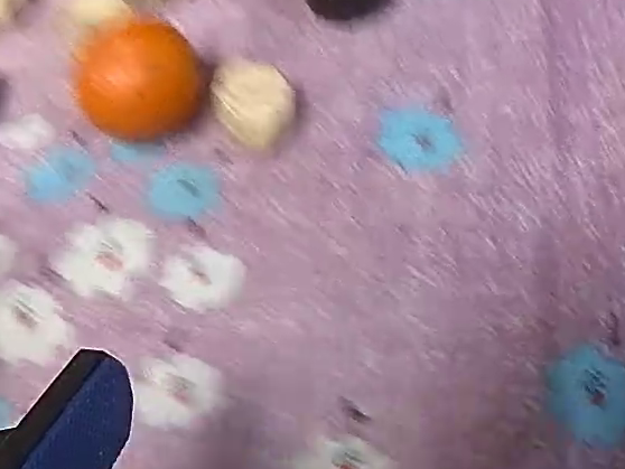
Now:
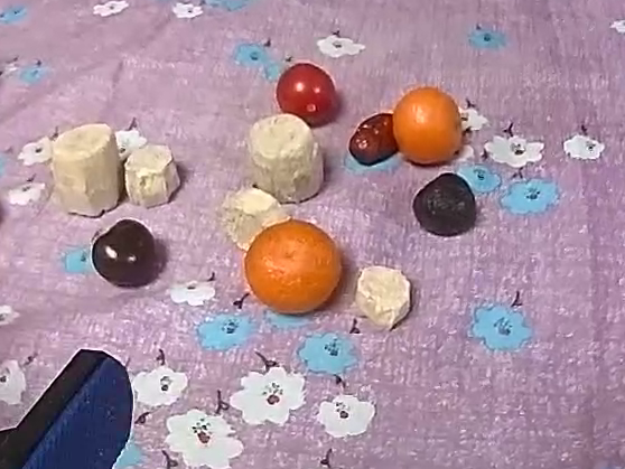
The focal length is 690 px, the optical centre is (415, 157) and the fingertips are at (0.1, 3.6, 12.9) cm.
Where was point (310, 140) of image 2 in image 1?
out of view
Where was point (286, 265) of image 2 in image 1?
[119, 75]
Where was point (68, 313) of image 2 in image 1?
out of view
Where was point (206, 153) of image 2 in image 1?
out of view
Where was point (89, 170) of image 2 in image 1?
out of view
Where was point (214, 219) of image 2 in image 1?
[59, 38]
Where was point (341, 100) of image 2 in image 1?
out of view
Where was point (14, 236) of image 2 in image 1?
out of view
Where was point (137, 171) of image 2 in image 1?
out of view
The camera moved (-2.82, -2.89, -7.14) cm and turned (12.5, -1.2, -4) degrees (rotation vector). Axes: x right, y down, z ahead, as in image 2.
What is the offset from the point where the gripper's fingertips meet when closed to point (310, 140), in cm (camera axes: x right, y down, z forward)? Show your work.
Same point in image 1: out of view, so can't triangulate
Estimated depth ~ 29.4 cm
Right of the camera = (x - centre x) * depth / focal length = (310 - 415) * 29.4 / 690 = -4.5 cm
Down from the camera = (y - centre y) * depth / focal length = (140 - 157) * 29.4 / 690 = -0.7 cm
Offset = (right, down, depth) - fingertips = (-4.5, -0.7, 29.4) - (0.1, 3.6, 12.9) = (-4.6, -4.3, 16.5) cm
Between the fingers? no
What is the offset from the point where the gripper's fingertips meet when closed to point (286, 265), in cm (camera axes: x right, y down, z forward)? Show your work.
Same point in image 1: (119, 75)
Lens distortion: too large to triangulate
Estimated depth ~ 24.2 cm
Right of the camera = (x - centre x) * depth / focal length = (286 - 415) * 24.2 / 690 = -4.5 cm
Down from the camera = (y - centre y) * depth / focal length = (265 - 157) * 24.2 / 690 = 3.8 cm
Offset = (right, down, depth) - fingertips = (-4.5, 3.8, 24.2) - (0.1, 3.6, 12.9) = (-4.6, 0.2, 11.3) cm
Between the fingers? no
